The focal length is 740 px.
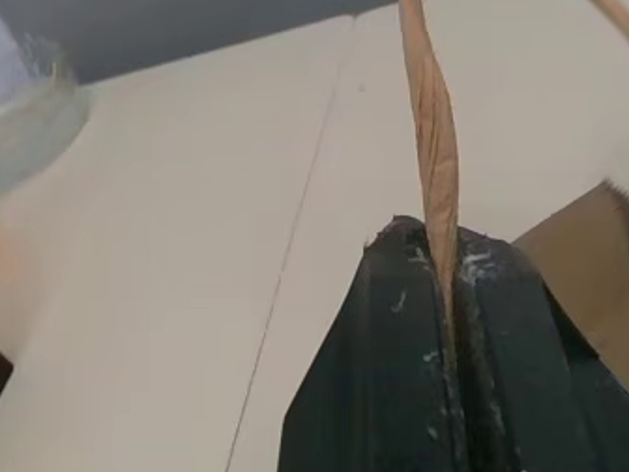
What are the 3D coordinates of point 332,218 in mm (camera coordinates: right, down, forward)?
(10, -10, 422)

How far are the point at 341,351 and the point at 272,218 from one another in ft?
1.23

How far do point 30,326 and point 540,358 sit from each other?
442mm

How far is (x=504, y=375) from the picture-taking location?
6.4 cm

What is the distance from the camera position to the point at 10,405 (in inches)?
16.51

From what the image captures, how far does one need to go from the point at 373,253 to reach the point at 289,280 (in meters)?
0.32

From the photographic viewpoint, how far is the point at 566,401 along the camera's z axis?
0.06 m

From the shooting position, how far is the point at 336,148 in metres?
0.47

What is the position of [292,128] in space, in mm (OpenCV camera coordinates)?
(-15, -75, 509)

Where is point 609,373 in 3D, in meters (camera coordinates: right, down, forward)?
(0.027, 0.013, 0.066)

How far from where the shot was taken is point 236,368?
1.212 feet

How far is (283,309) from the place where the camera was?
1.263 feet

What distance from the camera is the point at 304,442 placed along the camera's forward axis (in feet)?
0.21

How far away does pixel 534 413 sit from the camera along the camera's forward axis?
0.06 metres

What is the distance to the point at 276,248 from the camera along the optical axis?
423 mm
